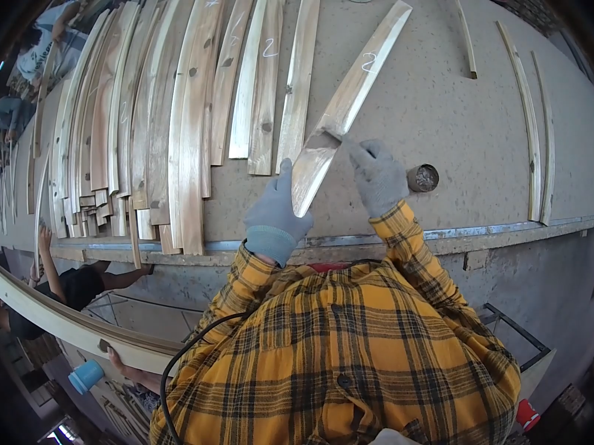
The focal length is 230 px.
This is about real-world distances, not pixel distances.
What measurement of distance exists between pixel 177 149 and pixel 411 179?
50.2 centimetres

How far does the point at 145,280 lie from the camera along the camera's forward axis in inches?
58.14

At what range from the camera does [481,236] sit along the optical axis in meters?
0.430

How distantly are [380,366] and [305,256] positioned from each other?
1.115ft

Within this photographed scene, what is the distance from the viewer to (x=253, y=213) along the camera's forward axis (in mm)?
306

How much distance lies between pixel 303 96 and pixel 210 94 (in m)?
0.216

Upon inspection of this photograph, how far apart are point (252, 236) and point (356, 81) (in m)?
0.321

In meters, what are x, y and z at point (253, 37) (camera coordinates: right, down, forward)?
(-0.110, -0.460, 0.419)

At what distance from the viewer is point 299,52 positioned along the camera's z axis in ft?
1.354

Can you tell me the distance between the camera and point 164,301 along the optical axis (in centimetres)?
143.7

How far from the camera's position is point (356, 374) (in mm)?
154

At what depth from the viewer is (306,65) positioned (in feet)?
1.374

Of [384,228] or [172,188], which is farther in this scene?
[172,188]

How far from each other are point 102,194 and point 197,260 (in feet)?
1.007

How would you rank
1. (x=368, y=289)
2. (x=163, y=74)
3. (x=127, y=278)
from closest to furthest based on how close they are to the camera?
(x=368, y=289) < (x=163, y=74) < (x=127, y=278)

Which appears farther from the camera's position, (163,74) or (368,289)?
(163,74)

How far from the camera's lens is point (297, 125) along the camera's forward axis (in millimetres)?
440

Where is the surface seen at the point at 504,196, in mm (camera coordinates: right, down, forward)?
(535, -67, 400)

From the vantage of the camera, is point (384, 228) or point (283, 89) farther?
point (283, 89)

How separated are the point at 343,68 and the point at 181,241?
538 mm

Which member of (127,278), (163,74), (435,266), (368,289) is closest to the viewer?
(368,289)

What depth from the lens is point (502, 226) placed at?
415 millimetres

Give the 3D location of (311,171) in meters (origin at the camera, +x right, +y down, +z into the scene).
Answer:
(0.022, -0.076, 0.335)
